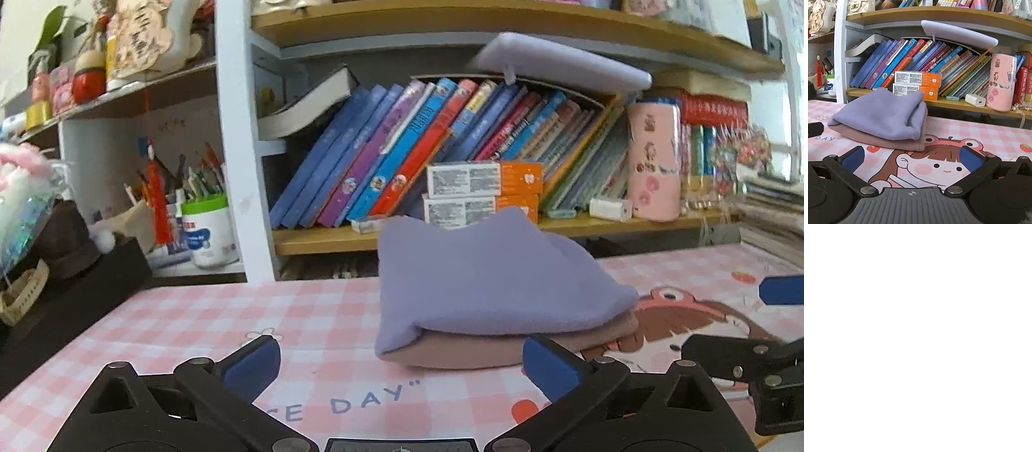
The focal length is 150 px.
What's the distance to the bookshelf at (956, 17) from the camera position (inches)? 15.4 inches.
What's the 3D distance the point at (1026, 69) to the bookshelf at (956, 17) (inches)? 11.5 inches.
I need to know: is the point at (821, 45) nearer the camera than the point at (810, 135) is? No.
Check whether the distance from the camera to the point at (1026, 69) is below 29 inches. Yes.
How much is the distance from the point at (821, 45) to the point at (929, 5) (inches)? 29.4 inches.
Could you tell me how far apart the point at (839, 38) and the point at (863, 24) really are (inches)? 5.5 inches.
Compute the depth of the point at (841, 74) in camera coordinates. Report lengths in inches. 18.3 inches.
Identify whichever of the point at (863, 24) and the point at (839, 38) lies farther from the camera. The point at (863, 24).
